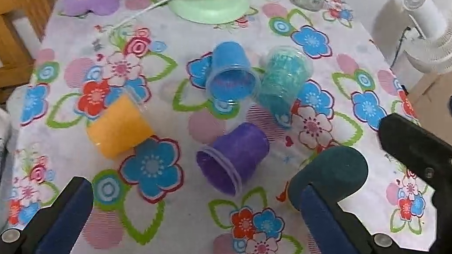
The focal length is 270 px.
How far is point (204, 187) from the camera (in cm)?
33.6
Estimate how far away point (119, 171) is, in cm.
34.4
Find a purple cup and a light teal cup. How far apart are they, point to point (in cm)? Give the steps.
Purple cup: at (234, 156), depth ≈ 28.9 cm
Light teal cup: at (284, 75), depth ≈ 36.2 cm
Gap across the image ≈ 12.8 cm
Depth gap = 36.2 - 28.9 = 7.3 cm
Distance = sqrt(gap across the image^2 + depth gap^2) = sqrt(12.8^2 + 7.3^2) = 14.7 cm
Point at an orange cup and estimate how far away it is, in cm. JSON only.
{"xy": [118, 128], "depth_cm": 31.8}
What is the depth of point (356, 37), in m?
0.505
